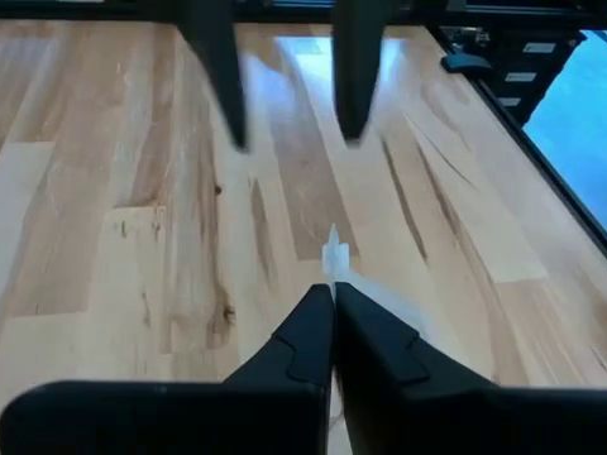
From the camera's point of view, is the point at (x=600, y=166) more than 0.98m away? yep
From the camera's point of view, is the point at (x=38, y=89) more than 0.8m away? nope
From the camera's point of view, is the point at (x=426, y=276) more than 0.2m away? yep
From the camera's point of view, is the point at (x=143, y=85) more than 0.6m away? nope
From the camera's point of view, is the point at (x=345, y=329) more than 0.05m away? yep
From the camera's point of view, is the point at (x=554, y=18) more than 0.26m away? yep
